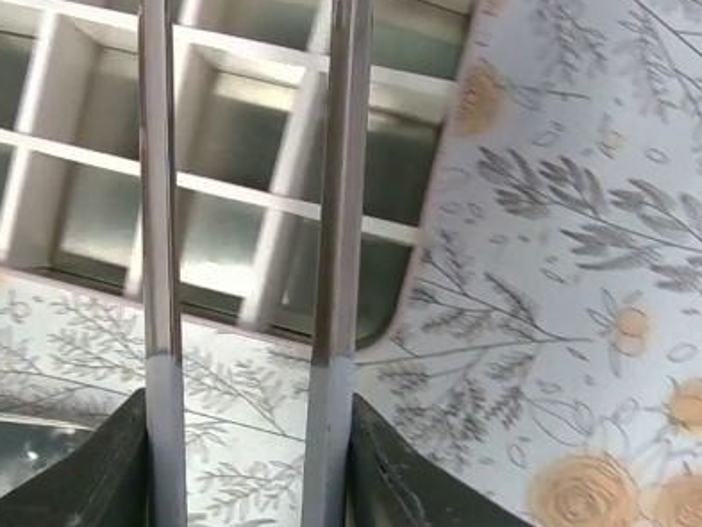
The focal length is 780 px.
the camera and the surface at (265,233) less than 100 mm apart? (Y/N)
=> N
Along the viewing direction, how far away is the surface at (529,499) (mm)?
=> about 300 mm
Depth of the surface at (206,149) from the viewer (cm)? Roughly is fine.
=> about 30 cm
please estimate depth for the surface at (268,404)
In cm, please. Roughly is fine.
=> about 30 cm
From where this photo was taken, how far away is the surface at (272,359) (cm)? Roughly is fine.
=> about 30 cm
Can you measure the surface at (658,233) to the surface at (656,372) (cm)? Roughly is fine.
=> about 5 cm
